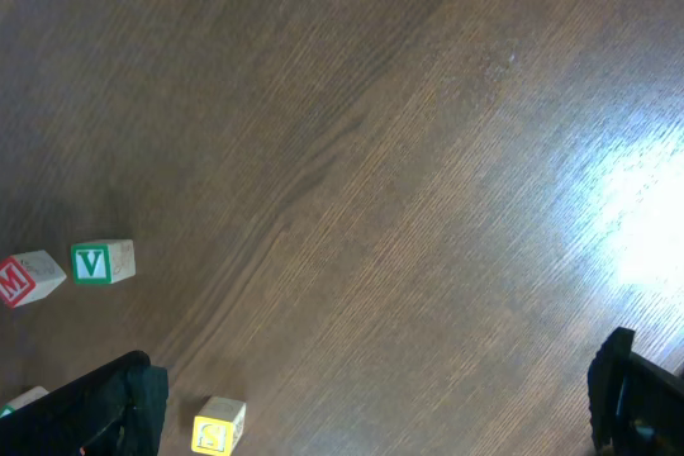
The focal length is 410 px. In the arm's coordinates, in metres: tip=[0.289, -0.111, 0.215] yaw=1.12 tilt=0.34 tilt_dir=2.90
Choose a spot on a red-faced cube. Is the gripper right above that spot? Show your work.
Red-faced cube: pixel (28, 274)
Spot straight below the gripper: (377, 244)
Offset right in the image ~ -0.266 m
Offset up in the image ~ -0.024 m
Image right, in the arm's axes = (cos(yaw), sin(yaw)) = (cos(1.12), sin(1.12)) = (0.436, 0.900)
Image up, in the arm's axes = (-sin(yaw), cos(yaw)) = (-0.900, 0.436)
Move = offset right * image right + offset up * image up = -0.266 * (0.436, 0.900) + (-0.024) * (-0.900, 0.436) = (-0.094, -0.250) m
Target = tip + move = (0.289, -0.111) + (-0.094, -0.250) = (0.195, -0.361) m
Length of the move = sqrt((-0.094)**2 + (-0.250)**2) = 0.267 m
Lined up (within 0.02 m)? 0.267 >= 0.02, so no
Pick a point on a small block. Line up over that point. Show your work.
Small block: pixel (221, 417)
Spot straight below the gripper: (377, 244)
Offset right in the image ~ -0.119 m
Offset up in the image ~ -0.133 m
Image right, in the arm's axes = (cos(yaw), sin(yaw)) = (cos(1.12), sin(1.12)) = (0.436, 0.900)
Image up, in the arm's axes = (-sin(yaw), cos(yaw)) = (-0.900, 0.436)
Move = offset right * image right + offset up * image up = -0.119 * (0.436, 0.900) + (-0.133) * (-0.900, 0.436) = (0.068, -0.165) m
Target = tip + move = (0.289, -0.111) + (0.068, -0.165) = (0.357, -0.276) m
Length of the move = sqrt(0.068**2 + (-0.165)**2) = 0.178 m
Lined up already (within 0.02 m)? 0.178 >= 0.02, so no
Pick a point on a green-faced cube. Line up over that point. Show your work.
Green-faced cube: pixel (101, 257)
Spot straight below the gripper: (377, 244)
Offset right in the image ~ -0.205 m
Offset up in the image ~ -0.010 m
Image right, in the arm's axes = (cos(yaw), sin(yaw)) = (cos(1.12), sin(1.12)) = (0.436, 0.900)
Image up, in the arm's axes = (-sin(yaw), cos(yaw)) = (-0.900, 0.436)
Move = offset right * image right + offset up * image up = -0.205 * (0.436, 0.900) + (-0.010) * (-0.900, 0.436) = (-0.080, -0.189) m
Target = tip + move = (0.289, -0.111) + (-0.080, -0.189) = (0.209, -0.300) m
Length of the move = sqrt((-0.080)**2 + (-0.189)**2) = 0.205 m
Lined up already (within 0.02 m)? 0.205 >= 0.02, so no
